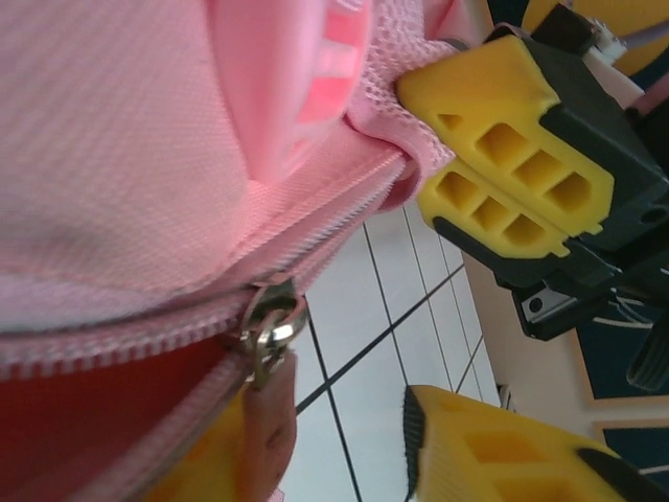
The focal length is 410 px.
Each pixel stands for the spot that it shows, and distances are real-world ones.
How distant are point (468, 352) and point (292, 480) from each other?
34.9cm

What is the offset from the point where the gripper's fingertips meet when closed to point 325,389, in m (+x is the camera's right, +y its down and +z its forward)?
(-0.005, 0.037, 0.122)

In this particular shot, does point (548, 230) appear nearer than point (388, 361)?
Yes

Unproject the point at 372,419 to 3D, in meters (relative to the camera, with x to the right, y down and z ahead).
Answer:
(0.024, 0.101, 0.251)

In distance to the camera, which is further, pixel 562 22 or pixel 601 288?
pixel 562 22

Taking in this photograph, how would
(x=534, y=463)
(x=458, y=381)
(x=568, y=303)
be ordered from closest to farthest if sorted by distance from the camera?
(x=534, y=463)
(x=568, y=303)
(x=458, y=381)

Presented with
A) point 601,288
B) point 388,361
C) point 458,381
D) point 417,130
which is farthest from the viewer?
point 458,381

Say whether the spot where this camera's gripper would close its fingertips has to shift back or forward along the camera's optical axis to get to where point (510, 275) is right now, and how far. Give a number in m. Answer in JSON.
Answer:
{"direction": "forward", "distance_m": 0.042}

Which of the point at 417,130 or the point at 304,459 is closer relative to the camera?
the point at 417,130

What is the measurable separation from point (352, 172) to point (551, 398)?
0.659 m

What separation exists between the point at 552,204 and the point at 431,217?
1.35 inches

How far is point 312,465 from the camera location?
19.1cm

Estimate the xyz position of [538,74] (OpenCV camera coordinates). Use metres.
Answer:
(0.052, -0.045, 0.103)

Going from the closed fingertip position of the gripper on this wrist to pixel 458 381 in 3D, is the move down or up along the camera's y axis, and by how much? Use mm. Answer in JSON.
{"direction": "down", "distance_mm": 96}

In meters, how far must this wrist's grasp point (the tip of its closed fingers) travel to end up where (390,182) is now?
0.054

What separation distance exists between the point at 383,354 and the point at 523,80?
21.3cm

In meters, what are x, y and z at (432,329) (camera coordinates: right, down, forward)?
(0.093, 0.071, 0.385)

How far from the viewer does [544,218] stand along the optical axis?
0.117 meters

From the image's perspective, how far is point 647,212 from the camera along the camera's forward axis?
112mm

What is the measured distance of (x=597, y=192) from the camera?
4.22 inches

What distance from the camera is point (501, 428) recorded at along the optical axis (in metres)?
0.071

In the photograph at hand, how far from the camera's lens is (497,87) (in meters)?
0.104

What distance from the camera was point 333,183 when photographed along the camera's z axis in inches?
3.38

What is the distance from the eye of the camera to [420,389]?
85 mm

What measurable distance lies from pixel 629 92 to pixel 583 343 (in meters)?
0.524

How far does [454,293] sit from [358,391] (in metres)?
0.275

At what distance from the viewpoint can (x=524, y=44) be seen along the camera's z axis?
11.4 centimetres
